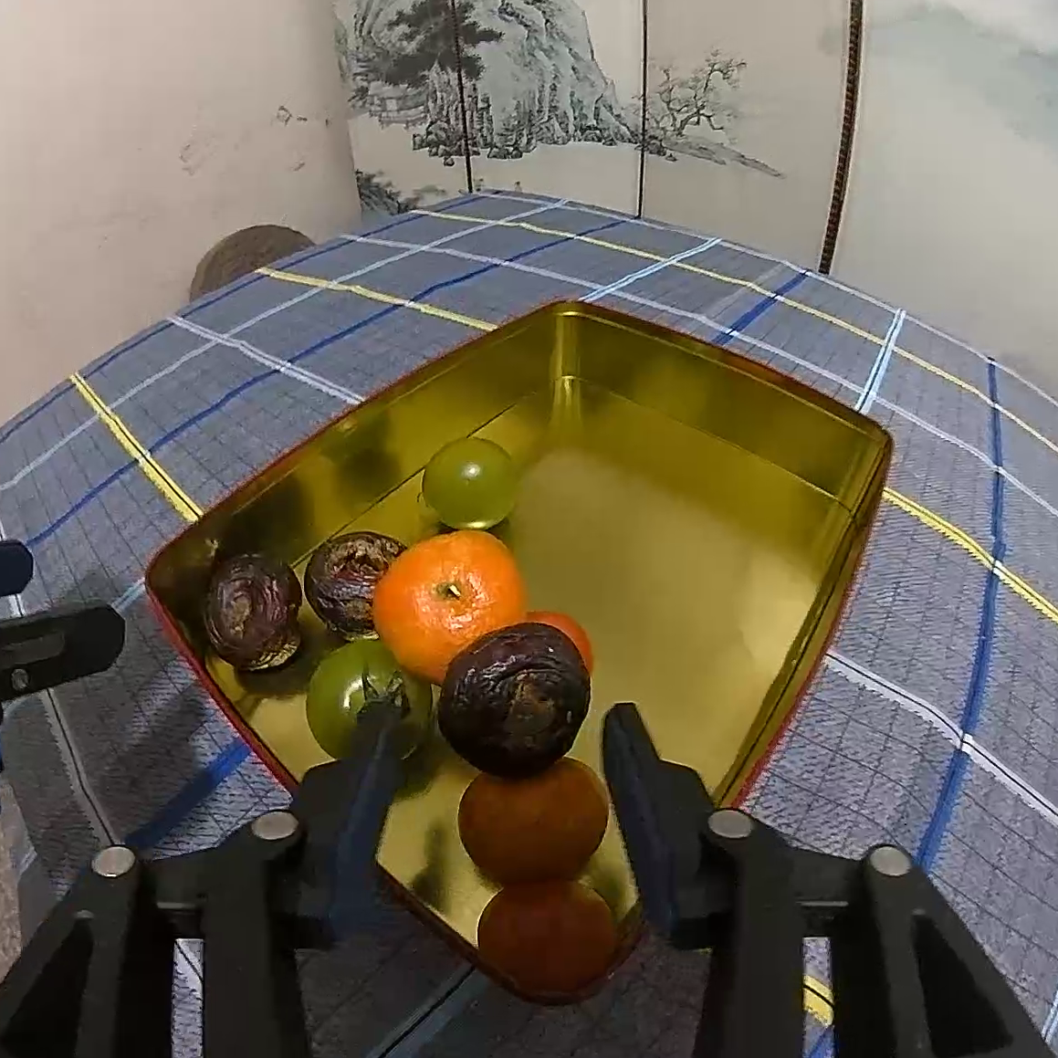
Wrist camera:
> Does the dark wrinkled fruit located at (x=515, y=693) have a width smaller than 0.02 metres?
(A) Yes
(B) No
(B)
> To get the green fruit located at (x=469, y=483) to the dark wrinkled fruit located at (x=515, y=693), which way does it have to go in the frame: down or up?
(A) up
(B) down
(B)
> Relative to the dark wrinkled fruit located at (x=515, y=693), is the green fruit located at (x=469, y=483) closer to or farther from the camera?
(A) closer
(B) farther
(B)
